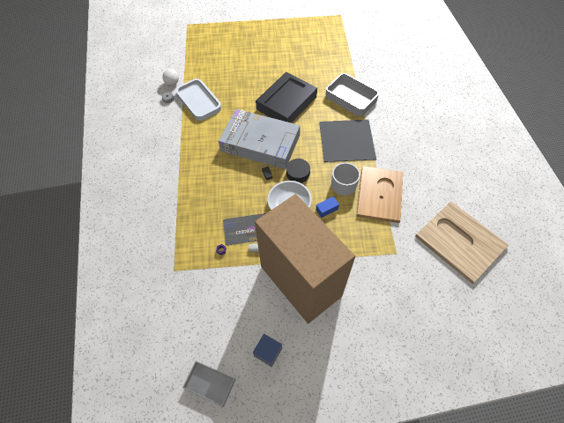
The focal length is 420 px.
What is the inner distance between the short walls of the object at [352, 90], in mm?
~93 mm.
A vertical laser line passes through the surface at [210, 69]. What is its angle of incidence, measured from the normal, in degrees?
~0 degrees.
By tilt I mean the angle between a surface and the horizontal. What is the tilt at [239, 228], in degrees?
~0 degrees.
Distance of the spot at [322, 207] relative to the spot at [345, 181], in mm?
~86 mm.
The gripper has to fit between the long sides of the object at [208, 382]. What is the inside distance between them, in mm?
~38 mm.
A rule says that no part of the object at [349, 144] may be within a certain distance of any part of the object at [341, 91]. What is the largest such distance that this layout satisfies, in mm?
~11 mm.
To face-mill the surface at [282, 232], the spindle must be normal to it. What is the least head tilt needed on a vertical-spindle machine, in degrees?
~0 degrees.
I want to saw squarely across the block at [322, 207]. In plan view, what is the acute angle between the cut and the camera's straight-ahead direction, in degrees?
~29 degrees.
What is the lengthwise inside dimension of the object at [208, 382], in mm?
~63 mm.
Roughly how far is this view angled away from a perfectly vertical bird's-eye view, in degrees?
~30 degrees.
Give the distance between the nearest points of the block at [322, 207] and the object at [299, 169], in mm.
~64 mm.
